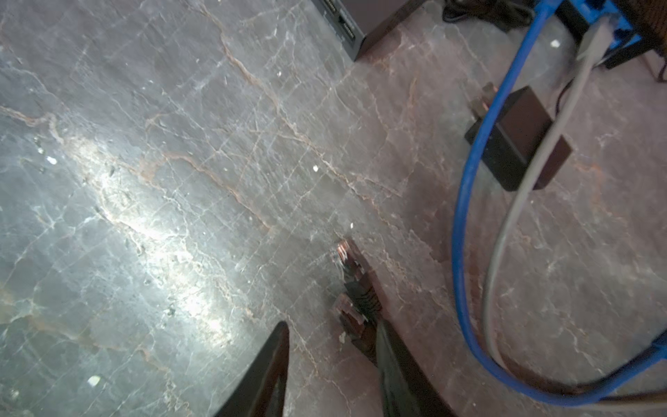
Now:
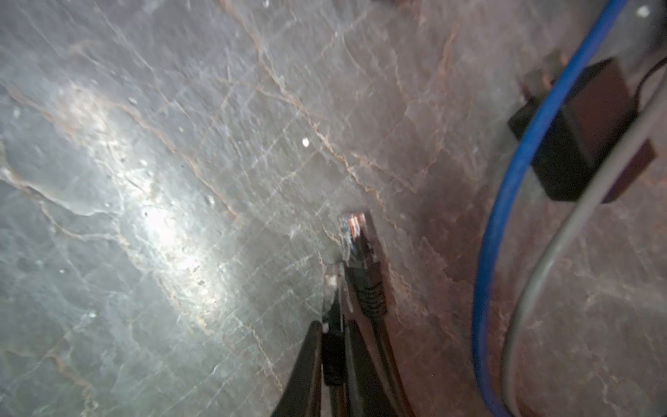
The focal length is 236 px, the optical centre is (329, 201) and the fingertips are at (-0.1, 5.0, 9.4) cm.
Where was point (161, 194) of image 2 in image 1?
[214, 217]
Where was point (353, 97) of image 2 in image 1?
[347, 131]
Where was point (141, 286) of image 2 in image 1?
[204, 288]
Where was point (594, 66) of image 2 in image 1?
[516, 93]
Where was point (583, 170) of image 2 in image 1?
[519, 166]
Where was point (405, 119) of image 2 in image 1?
[387, 143]
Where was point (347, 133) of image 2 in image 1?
[345, 158]
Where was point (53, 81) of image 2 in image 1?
[136, 146]
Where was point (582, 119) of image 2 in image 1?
[511, 130]
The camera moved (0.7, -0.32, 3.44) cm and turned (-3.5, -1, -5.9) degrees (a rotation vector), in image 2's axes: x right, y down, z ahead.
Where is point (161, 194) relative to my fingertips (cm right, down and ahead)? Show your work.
Same point in image 1: (214, 217)
Lens distortion: small
Corrected for the turn = (214, 217) rotated by (3.5, 1, 5.9) degrees = (219, 191)
Parallax in x = 219 - 161 = 58 px
Pixels from centre = 219 - 329 = -110 px
Depth = (focal length × move right - pixels from centre × move ahead) / parallax = (236 × 0.7 - (-110) × 3.44) / 58 = (165.2 - (-378.4)) / 58 = 543.6 / 58 = 9.4 cm
Right of the camera = (x - centre x) × depth / focal length = (161 - 329) × 9.4 / 236 = -6.7 cm
Down from the camera = (y - centre y) × depth / focal length = (194 - 201) × 9.4 / 236 = -0.3 cm
Offset = (right, down, depth) - fingertips = (-6.7, -0.3, 9.4) - (-0.1, 5.0, 9.4) = (-6.6, -5.3, 0.0) cm
If I closed now, would that point be between the fingertips? no
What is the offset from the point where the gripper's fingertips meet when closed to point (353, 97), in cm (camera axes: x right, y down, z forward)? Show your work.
Same point in image 1: (347, 131)
Lens distortion: small
Corrected for the turn = (347, 131) rotated by (3.5, 1, 5.9) degrees = (360, 117)
Parallax in y = 117 - 97 = 20 px
Pixels from centre = 117 - 201 = -84 px
Depth = (focal length × move down - pixels from centre × move ahead) / parallax = (236 × (-0.32) - (-84) × 3.44) / 20 = (-75.52 - (-288.96)) / 20 = 213.44 / 20 = 10.7 cm
Right of the camera ≈ 1.1 cm
Down from the camera ≈ -4.5 cm
Offset = (right, down, depth) - fingertips = (1.1, -4.5, 10.7) - (-0.1, 5.0, 9.4) = (1.2, -9.5, 1.3) cm
If I closed now, would that point be between the fingertips? no
